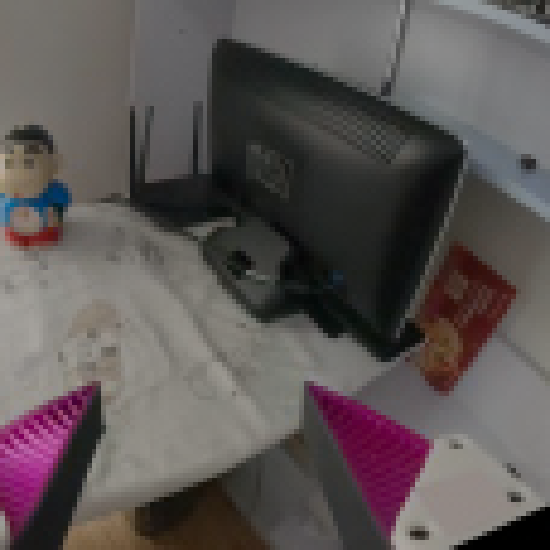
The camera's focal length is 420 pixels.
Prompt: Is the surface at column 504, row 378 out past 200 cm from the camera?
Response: no

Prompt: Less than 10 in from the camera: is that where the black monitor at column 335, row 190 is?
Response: no

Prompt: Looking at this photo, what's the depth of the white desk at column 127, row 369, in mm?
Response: 561 mm

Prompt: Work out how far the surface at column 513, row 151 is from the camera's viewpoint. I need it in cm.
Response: 62.0 cm

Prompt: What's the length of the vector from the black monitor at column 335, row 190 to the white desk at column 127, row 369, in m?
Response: 0.380 m

